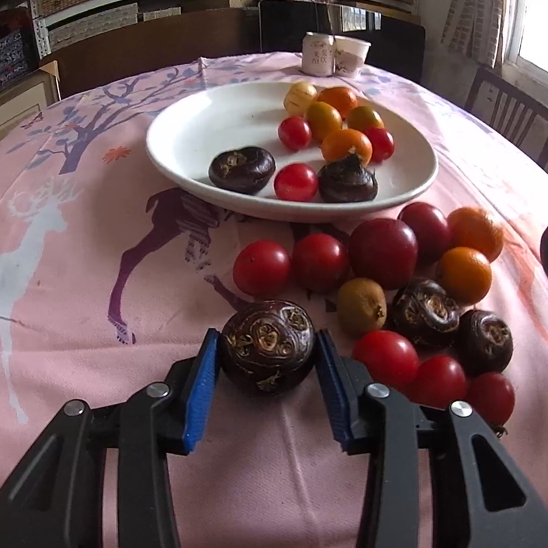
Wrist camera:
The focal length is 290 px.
Q1. If the paper cup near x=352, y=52 and the red cherry tomato near x=261, y=267 are sorted by x with reverse=True, which ends up last, the paper cup or the red cherry tomato near x=261, y=267? Return JSON.
A1. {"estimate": "the red cherry tomato"}

Q2. Suppose a lens blur is added that grows stronger with distance from the camera. Which of the red cherry tomato near x=261, y=267 or the paper cup would be less blurred? Return JSON.
A2. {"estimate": "the red cherry tomato"}

Q3. Flicking between left and right images of a stereo camera here, which would appear to jump more: the red cherry tomato near x=261, y=267 or the paper cup? Return JSON.
A3. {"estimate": "the red cherry tomato"}

Q4. Which way would a fan aimed from the red cherry tomato near x=261, y=267 at the paper cup push the air, left or right as seen by the camera? Return JSON.
A4. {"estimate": "right"}

